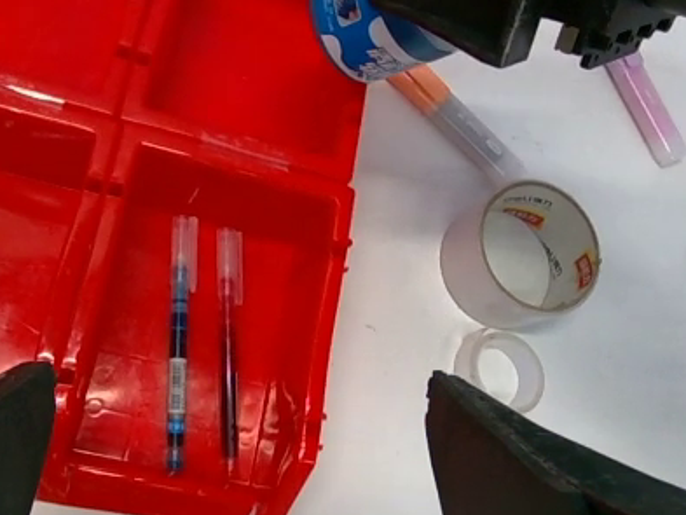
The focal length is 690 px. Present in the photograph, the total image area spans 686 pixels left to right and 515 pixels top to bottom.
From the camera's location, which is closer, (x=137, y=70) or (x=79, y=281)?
(x=79, y=281)

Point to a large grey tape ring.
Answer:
(521, 254)

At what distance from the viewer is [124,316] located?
36.5 centimetres

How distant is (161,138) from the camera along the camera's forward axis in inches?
12.79

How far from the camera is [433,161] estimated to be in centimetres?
46.6

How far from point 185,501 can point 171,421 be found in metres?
0.05

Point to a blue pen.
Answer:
[178, 344]

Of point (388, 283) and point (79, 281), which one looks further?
point (388, 283)

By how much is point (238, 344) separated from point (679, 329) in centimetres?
31.0

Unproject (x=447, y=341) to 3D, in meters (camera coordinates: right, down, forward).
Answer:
(0.064, 0.053, 0.433)

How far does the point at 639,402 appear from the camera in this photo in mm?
467

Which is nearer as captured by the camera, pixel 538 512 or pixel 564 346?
pixel 538 512

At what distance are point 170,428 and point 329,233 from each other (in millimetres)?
133

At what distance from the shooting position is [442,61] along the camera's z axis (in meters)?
0.49

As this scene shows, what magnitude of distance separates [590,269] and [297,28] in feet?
0.78

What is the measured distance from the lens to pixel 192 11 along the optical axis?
0.43 metres

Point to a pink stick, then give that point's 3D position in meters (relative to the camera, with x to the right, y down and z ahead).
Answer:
(650,107), at (0.218, -0.106, 0.526)

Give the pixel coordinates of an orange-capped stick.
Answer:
(447, 116)

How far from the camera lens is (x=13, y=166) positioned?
365 millimetres

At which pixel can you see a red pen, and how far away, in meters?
(227, 344), 0.376 meters

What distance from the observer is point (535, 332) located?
1.495ft

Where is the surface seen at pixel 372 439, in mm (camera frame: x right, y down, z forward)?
(17, 106, 399)
